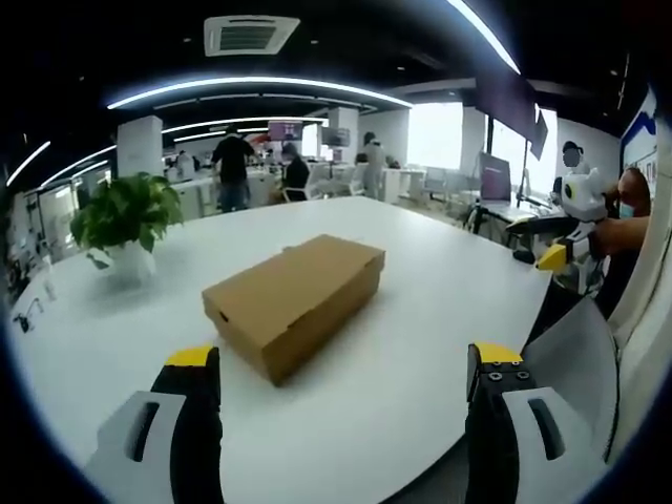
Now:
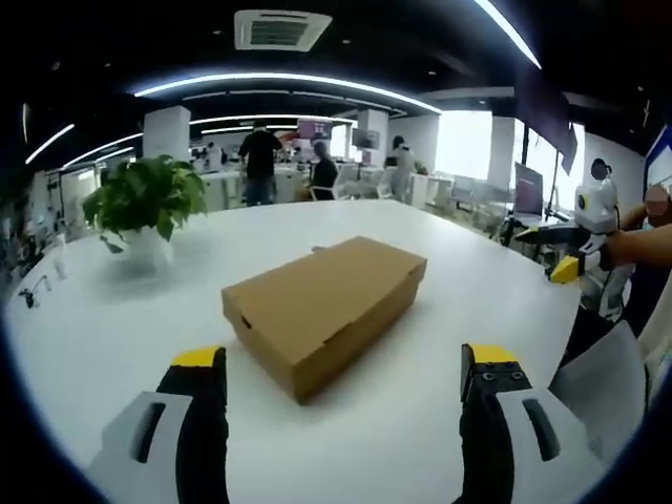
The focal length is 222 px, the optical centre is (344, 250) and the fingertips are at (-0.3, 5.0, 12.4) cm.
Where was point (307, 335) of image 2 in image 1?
[274, 321]
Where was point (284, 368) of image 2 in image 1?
[255, 351]
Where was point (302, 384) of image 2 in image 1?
[275, 366]
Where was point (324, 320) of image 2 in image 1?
[290, 309]
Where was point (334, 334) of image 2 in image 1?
[296, 319]
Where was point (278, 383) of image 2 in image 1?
[256, 369]
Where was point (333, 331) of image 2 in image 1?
[296, 317]
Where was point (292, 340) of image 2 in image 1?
[262, 326]
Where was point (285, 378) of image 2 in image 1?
[258, 362]
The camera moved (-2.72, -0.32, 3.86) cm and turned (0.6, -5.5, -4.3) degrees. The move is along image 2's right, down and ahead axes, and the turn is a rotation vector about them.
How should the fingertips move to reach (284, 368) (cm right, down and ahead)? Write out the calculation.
In image 1: (255, 351)
Lens distortion: noticeable, but triangulation still works here
Corrected for the turn = (255, 351) rotated by (-0.6, 5.5, 4.3) degrees = (271, 344)
Shift in y = 344 - 368 = -24 px
Pixels from centre = 344 - 250 = 94 px
Depth = (focal length * move down - pixels from centre * move ahead) / shift = (222 * (-0.32) - 94 * 3.86) / (-24) = (-71.04 - 362.84) / (-24) = -433.88 / (-24) = 18.1 cm
Right of the camera ~ -5.6 cm
Down from the camera ~ 11.0 cm
From the fingertips = (right, down, depth) - fingertips = (-5.6, 11.0, 18.1) - (-0.3, 5.0, 12.4) = (-5.3, 6.0, 5.7) cm
Would the fingertips close on that exact spot? no
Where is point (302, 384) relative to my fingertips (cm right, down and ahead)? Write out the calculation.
In image 1: (275, 366)
Lens distortion: too large to triangulate
Estimated depth ~ 19.5 cm
Right of the camera ~ -4.3 cm
Down from the camera ~ 13.8 cm
From the fingertips = (right, down, depth) - fingertips = (-4.3, 13.8, 19.5) - (-0.3, 5.0, 12.4) = (-4.0, 8.8, 7.1) cm
Would the fingertips close on that exact spot? no
